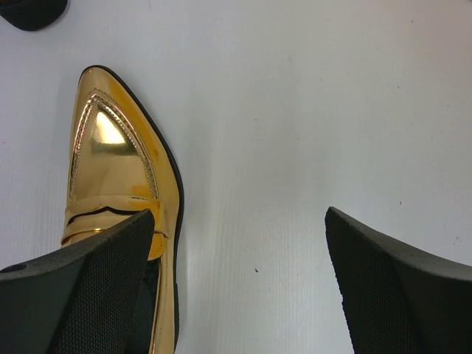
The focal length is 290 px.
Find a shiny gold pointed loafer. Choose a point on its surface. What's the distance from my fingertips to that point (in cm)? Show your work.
Where the fingertips would meet: at (236, 214), depth ≈ 14.9 cm
Shiny gold pointed loafer: at (123, 172), depth ≈ 24.8 cm
Forward = object depth - fingertip depth = 24.8 - 14.9 = 9.9 cm
Right of the fingertips ≈ -9.9 cm
Down from the fingertips ≈ -2.3 cm
Straight-line distance = √(forward² + right² + down²) = √(9.9² + (-9.9)² + (-2.3)²) = 14.2 cm
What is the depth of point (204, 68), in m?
0.314
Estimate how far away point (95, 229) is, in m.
0.216
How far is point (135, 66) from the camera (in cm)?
30.6
